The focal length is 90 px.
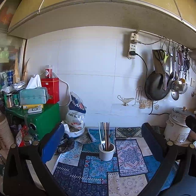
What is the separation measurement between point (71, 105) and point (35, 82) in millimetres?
303

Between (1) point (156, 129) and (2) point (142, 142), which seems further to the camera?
(1) point (156, 129)

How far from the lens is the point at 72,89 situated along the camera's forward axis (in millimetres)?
688

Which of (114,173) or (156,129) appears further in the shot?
(156,129)

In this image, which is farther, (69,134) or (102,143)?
(69,134)

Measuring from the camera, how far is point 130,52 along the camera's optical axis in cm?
54.1

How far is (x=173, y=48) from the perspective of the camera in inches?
17.38

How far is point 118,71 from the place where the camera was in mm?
622

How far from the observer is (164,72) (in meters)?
0.49

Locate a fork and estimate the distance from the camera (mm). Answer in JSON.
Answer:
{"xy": [103, 142], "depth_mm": 496}

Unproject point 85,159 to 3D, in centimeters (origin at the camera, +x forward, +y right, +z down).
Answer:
(46.1, -8.2, 36.6)

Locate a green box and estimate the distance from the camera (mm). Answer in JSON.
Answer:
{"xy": [45, 117], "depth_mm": 496}

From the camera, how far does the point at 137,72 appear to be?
60.7cm

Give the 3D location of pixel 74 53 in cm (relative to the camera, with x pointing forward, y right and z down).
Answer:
(61.5, -17.8, -32.9)

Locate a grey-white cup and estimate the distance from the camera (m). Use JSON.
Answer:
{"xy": [107, 152], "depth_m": 0.429}

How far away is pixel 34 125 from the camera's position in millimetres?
411

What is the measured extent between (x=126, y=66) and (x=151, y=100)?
12.81 inches

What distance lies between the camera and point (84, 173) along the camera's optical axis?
1.183 ft

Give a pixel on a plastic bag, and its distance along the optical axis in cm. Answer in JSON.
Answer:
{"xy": [76, 111], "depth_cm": 61.0}

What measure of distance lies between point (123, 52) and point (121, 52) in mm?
17

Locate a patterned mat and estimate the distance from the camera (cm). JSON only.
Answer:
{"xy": [131, 157], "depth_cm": 47.6}

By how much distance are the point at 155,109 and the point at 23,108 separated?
39.15 inches
